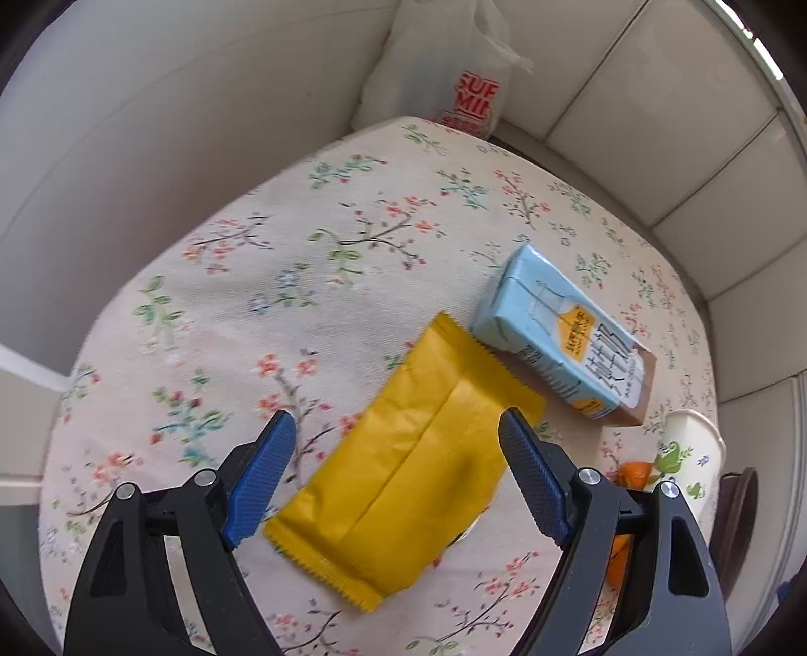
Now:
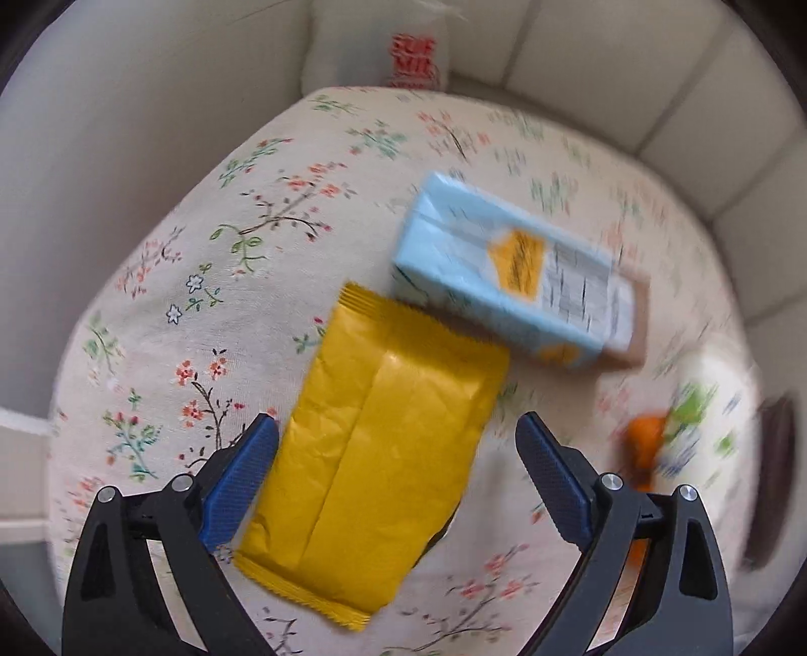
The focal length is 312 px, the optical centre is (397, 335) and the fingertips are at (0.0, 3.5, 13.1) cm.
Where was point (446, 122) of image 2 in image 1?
[516, 183]
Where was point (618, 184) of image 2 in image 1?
[640, 264]
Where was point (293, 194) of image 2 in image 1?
[391, 220]
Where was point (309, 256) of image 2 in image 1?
[404, 284]
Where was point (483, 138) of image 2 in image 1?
[544, 205]
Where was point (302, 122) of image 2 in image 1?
[396, 148]
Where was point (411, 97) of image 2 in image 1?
[488, 149]
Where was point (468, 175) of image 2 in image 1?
[531, 239]
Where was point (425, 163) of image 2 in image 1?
[501, 221]
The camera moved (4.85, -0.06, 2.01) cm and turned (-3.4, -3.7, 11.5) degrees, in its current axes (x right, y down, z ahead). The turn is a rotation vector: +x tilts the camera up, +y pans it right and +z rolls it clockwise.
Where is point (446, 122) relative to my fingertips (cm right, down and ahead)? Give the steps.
Same point in image 1: (516, 183)
Lens distortion: too large to triangulate
Depth by eye ≈ 18.6 cm
Right of the camera ≈ 3.5 cm
Down from the camera ≈ -15.4 cm
Offset = (right, down, depth) - fingertips = (3.5, -15.4, 18.6) - (0.0, 3.5, 13.1) = (3.5, -18.9, 5.5) cm
Would the fingertips close on that exact spot? no
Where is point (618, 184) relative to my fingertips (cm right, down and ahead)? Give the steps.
Same point in image 1: (640, 264)
Lens distortion: too large to triangulate
Depth by eye ≈ 19.6 cm
Right of the camera ≈ 19.1 cm
Down from the camera ≈ -13.1 cm
Offset = (right, down, depth) - fingertips = (19.1, -13.1, 19.6) - (0.0, 3.5, 13.1) = (19.1, -16.6, 6.5) cm
Would the fingertips close on that exact spot? no
